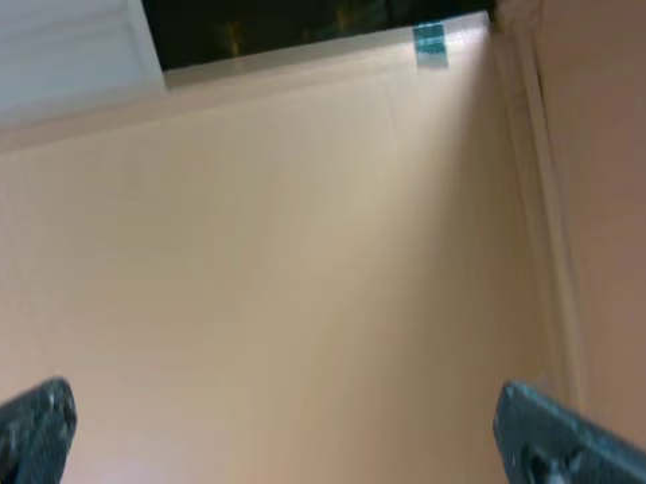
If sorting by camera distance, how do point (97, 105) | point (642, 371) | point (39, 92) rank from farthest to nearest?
point (39, 92) > point (642, 371) > point (97, 105)

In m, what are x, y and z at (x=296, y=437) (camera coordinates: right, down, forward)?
(-0.040, 0.294, 0.653)

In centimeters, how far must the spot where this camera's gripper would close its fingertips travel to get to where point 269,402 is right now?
58.6

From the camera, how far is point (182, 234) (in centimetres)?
59.7

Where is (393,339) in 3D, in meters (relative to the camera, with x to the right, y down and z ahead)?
(0.106, 0.149, 0.680)

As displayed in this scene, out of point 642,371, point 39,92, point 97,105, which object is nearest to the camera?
point 97,105

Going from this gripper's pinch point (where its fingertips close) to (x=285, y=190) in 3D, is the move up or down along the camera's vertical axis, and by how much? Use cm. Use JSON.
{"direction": "up", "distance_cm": 10.9}

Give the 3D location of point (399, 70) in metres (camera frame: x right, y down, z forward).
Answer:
(0.111, -0.253, 0.654)

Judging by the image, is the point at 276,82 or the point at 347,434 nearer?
the point at 276,82

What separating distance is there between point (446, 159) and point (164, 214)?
16.71 inches

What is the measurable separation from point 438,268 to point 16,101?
2129 millimetres

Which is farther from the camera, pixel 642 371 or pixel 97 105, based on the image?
pixel 642 371

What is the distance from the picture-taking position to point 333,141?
2.092ft

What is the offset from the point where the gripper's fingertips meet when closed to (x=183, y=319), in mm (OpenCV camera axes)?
(-189, 75, 510)

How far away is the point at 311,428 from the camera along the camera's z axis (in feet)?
2.155

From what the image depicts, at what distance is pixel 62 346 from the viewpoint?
0.569 m

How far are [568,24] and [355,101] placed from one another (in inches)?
11.11

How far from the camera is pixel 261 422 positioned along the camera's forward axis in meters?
0.639

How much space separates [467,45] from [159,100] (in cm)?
46.2

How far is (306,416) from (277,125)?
430 millimetres

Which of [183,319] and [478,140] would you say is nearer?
[183,319]

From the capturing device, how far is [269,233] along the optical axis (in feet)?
2.049

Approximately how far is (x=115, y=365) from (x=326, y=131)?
0.447 m

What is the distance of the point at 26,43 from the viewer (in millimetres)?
1885

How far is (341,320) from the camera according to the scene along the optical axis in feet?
2.158

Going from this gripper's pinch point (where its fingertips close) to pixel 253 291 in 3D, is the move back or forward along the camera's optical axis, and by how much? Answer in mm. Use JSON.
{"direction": "forward", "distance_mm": 530}

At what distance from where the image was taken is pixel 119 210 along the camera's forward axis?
1.888 ft
